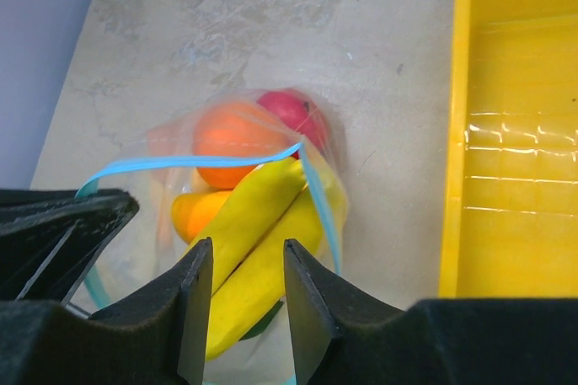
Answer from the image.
Which way could the red fruit at (x=291, y=106) slide in the image and risk hitting the yellow fruit at (x=195, y=207), right or left?
Left.
Reading the picture like a line of English text, which of the red fruit at (x=291, y=106) or the yellow fruit at (x=195, y=207) would you reach first?
The yellow fruit.
